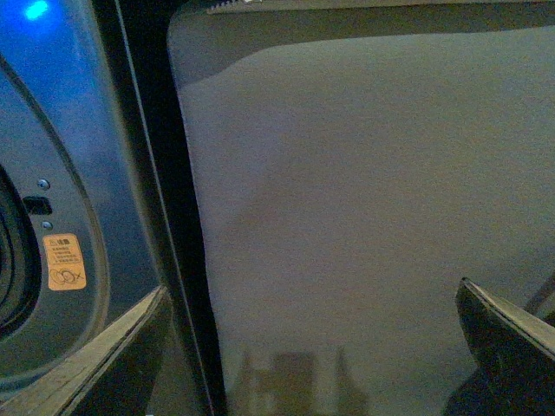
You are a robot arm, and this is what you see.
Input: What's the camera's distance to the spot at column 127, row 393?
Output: approximately 7.7cm
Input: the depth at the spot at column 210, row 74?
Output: approximately 18.5cm
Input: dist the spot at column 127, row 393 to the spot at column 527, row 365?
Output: approximately 8.8cm
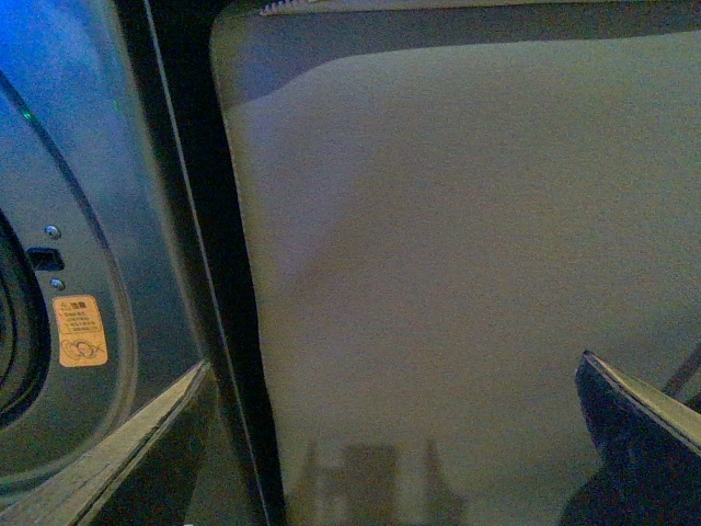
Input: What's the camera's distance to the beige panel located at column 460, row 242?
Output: approximately 21.9cm
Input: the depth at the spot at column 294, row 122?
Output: approximately 18.9cm
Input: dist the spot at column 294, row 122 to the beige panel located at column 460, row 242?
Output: approximately 9.9cm
